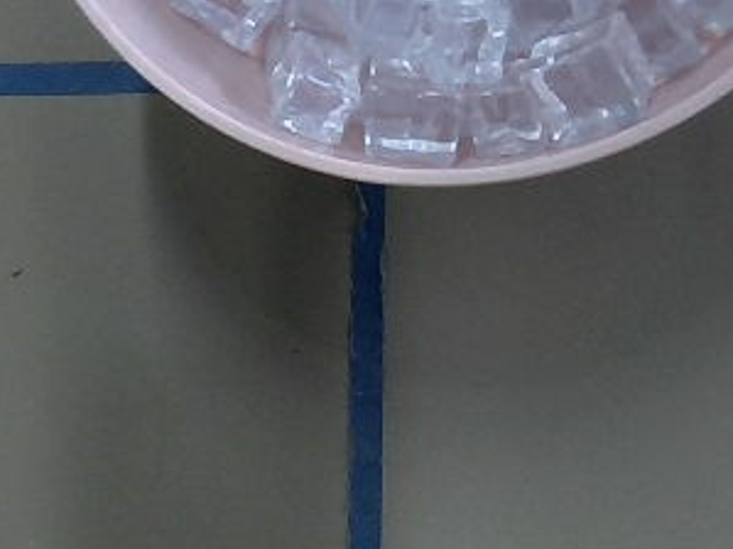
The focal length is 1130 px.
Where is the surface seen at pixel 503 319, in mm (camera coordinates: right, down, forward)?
(41, 14, 337)

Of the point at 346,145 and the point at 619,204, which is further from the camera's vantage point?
the point at 619,204

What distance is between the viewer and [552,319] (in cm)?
33.6

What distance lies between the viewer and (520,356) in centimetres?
33.6

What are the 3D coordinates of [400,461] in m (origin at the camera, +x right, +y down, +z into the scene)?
(0.010, 0.057, 0.338)

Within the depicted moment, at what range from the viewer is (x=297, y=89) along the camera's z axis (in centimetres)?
28.9

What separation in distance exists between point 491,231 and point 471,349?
36 mm

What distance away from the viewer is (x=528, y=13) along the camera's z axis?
0.283m

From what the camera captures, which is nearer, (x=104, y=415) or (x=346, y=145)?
(x=346, y=145)

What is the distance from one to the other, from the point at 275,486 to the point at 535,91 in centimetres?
14.3

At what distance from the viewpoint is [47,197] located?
358 mm

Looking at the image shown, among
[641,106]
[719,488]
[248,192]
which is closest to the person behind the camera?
[641,106]

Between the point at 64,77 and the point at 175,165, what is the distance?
0.045 metres

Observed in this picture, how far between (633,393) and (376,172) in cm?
12.5

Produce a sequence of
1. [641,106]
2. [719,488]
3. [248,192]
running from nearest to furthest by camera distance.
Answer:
[641,106] → [719,488] → [248,192]

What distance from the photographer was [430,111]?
0.288 meters

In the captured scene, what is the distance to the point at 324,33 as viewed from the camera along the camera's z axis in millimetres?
291

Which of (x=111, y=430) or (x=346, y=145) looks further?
(x=111, y=430)

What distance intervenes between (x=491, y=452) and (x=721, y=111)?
0.397 feet

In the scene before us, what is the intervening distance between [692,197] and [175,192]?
15.6 cm

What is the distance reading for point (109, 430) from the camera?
1.149 ft

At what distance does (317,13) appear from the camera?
0.292 meters

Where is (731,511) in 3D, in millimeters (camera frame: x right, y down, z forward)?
(107, 69, 326)
